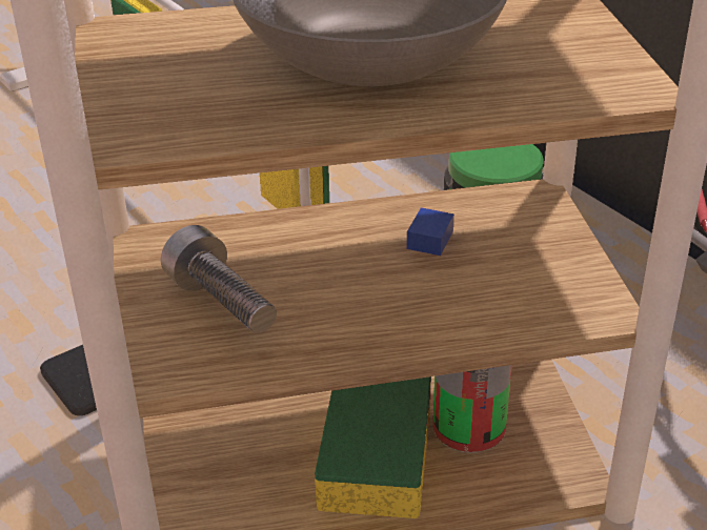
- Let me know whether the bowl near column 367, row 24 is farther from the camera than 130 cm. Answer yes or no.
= No.
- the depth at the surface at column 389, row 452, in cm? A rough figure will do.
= 74
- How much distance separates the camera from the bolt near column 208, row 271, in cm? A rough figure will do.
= 67
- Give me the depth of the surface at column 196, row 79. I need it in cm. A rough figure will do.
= 60
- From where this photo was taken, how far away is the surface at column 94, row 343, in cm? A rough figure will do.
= 57
